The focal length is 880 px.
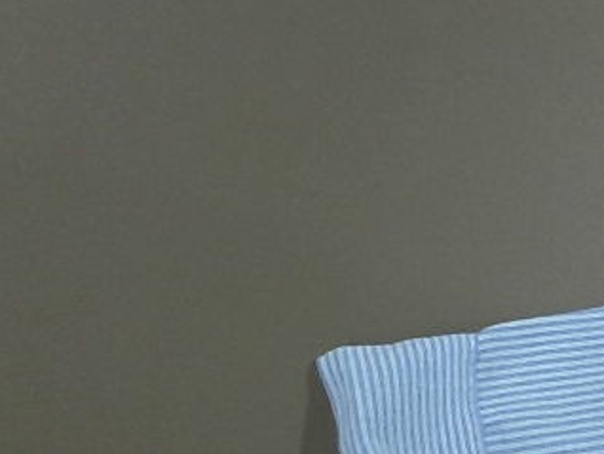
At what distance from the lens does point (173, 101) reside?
0.247 metres

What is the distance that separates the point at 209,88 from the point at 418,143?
0.195 ft

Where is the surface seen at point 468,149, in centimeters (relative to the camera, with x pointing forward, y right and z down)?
(25.3, 4.8, -2.3)

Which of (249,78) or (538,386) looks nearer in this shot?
(538,386)

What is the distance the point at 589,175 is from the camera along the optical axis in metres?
0.256

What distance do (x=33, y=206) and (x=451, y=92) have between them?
0.388 ft

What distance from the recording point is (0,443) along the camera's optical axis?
0.697ft

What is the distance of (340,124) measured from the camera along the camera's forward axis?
0.251 metres

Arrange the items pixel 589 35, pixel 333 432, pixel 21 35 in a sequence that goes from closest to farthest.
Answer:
1. pixel 333 432
2. pixel 21 35
3. pixel 589 35

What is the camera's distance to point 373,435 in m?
0.209

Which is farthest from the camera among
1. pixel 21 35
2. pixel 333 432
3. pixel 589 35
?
pixel 589 35

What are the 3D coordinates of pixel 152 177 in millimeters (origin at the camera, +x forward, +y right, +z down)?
(239, -38, -13)

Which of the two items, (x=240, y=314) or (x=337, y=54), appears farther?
(x=337, y=54)

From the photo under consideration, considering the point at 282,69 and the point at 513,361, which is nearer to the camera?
the point at 513,361

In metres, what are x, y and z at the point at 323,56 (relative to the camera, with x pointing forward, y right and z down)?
(0.258, 0.007, -0.048)

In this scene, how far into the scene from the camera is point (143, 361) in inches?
8.75

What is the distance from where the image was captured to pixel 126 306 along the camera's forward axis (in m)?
0.226

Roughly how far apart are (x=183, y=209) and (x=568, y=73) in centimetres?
12.3

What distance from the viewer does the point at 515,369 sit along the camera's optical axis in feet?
0.748

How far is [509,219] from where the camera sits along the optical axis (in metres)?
0.247

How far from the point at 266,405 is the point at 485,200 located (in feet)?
0.278

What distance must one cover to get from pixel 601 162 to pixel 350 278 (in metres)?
0.086

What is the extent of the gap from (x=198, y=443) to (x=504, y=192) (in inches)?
4.30
